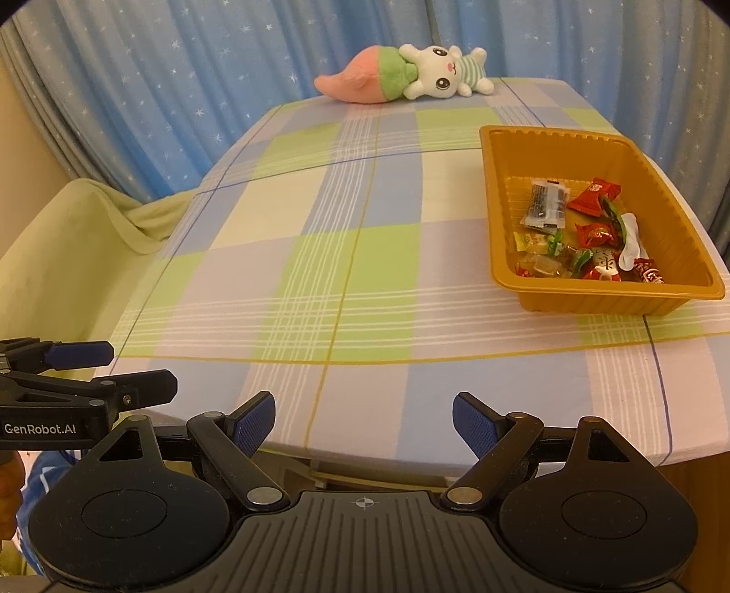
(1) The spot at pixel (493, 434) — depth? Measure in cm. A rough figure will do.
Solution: The depth is 9 cm.
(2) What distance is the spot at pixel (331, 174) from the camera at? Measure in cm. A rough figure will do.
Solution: The camera is 49 cm from the spot at pixel (331, 174).
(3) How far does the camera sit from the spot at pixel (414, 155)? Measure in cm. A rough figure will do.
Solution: I'd estimate 47 cm.
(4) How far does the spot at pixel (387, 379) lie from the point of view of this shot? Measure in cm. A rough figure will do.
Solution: 27 cm from the camera.
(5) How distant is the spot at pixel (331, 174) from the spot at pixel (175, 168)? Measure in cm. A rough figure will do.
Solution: My estimate is 97 cm.
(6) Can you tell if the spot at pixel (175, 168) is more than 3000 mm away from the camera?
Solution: No.
